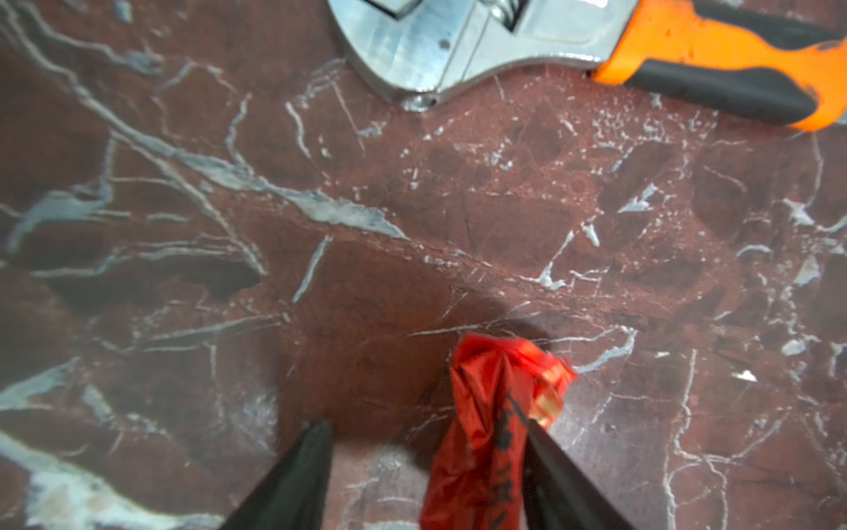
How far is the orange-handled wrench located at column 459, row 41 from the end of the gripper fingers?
The orange-handled wrench located at column 459, row 41 is 4.2 in away.

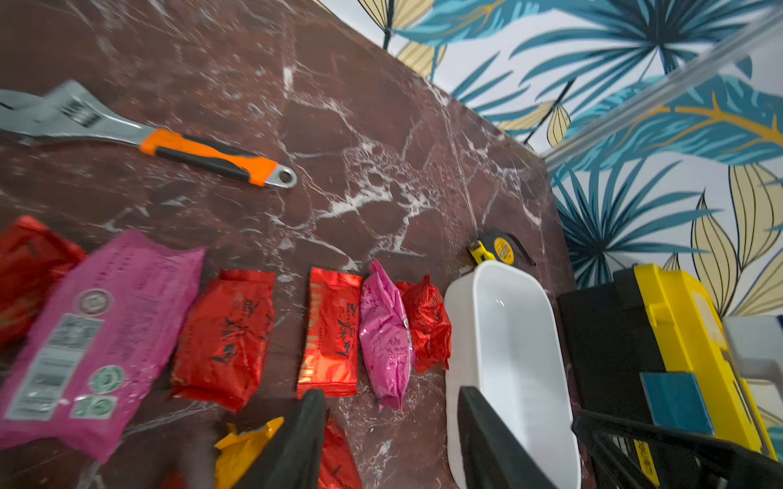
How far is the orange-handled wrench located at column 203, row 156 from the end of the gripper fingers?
The orange-handled wrench located at column 203, row 156 is 9.8 in away.

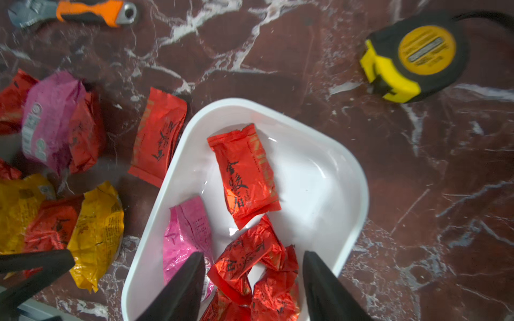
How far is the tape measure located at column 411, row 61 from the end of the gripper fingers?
The tape measure located at column 411, row 61 is 7.9 in away.

